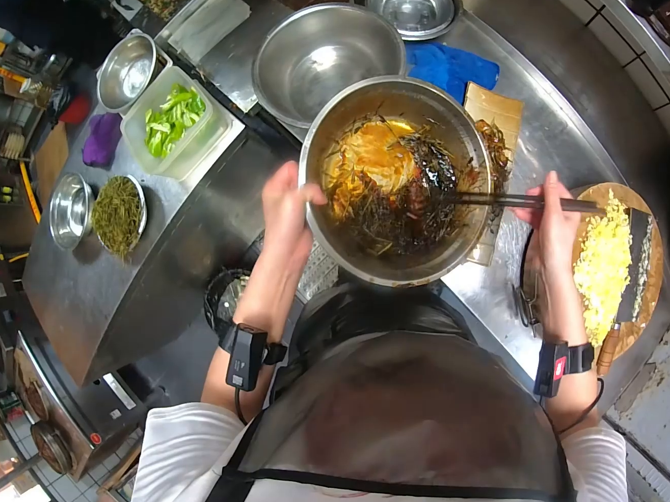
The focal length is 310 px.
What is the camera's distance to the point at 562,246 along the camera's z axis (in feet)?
0.949

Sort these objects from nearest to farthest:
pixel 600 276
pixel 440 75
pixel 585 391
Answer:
pixel 585 391
pixel 600 276
pixel 440 75

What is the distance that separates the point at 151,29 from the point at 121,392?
1564 mm

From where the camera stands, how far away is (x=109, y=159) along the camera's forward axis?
633mm

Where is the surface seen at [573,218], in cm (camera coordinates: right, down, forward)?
(27.7, -3.7, 28.6)

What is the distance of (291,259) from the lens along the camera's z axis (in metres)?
0.345

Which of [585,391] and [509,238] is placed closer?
[585,391]

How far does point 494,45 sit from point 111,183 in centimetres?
90.5

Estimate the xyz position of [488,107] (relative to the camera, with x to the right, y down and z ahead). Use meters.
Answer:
(0.293, -0.275, 0.504)

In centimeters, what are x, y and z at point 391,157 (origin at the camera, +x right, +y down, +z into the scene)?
(8.3, -13.8, 44.6)

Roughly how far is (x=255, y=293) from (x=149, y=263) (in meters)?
0.492

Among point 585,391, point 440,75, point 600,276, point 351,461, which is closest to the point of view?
point 351,461

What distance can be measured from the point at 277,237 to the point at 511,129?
19.10 inches

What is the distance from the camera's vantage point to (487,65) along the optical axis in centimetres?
51.0

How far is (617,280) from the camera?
0.392 meters

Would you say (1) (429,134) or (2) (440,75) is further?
(2) (440,75)

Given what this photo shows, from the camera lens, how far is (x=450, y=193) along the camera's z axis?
17.74 inches

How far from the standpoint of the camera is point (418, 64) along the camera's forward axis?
531 mm

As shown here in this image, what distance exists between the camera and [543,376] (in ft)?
0.926

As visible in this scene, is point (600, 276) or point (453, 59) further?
point (453, 59)

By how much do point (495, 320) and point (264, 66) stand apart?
2.205 feet

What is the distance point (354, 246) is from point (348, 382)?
216 mm

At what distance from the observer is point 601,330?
0.413 m
